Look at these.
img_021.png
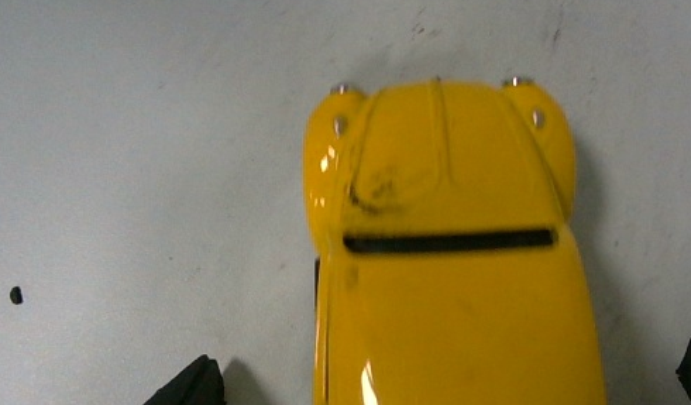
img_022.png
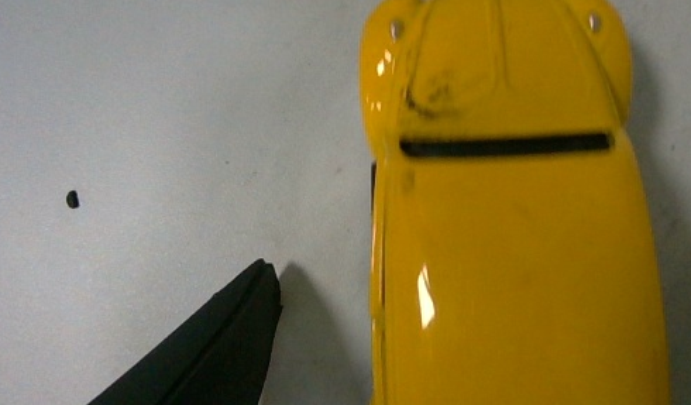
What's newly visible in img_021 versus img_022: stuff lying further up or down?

Up.

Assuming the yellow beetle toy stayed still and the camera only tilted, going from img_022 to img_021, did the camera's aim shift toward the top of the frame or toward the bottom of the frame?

Toward the top of the frame.

